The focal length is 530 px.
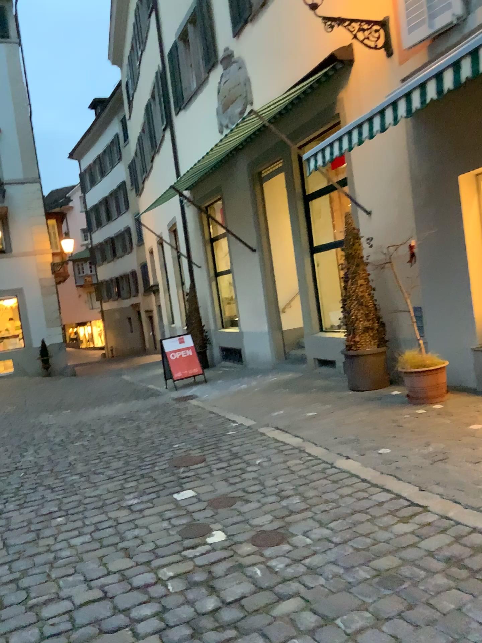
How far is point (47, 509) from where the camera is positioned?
148 inches

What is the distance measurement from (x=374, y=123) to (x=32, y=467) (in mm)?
4226

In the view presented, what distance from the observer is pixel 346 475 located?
381 cm

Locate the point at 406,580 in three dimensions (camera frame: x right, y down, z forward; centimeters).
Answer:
(74, 117, 236)

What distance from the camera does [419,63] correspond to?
3.83 meters

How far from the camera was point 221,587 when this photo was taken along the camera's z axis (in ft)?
8.18

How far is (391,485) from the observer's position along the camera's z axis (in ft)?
11.4

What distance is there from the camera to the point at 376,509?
314 centimetres

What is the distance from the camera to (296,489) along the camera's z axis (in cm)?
367

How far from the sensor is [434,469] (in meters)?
3.56

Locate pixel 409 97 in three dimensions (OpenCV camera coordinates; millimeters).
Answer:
(1223, -1562, 3848)

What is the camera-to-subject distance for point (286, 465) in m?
4.23

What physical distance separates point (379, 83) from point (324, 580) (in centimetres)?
373

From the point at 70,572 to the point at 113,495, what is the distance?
115 cm

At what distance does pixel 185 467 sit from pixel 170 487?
472 millimetres

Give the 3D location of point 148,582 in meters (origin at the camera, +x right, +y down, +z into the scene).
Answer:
(-0.45, 1.31, 2.61)
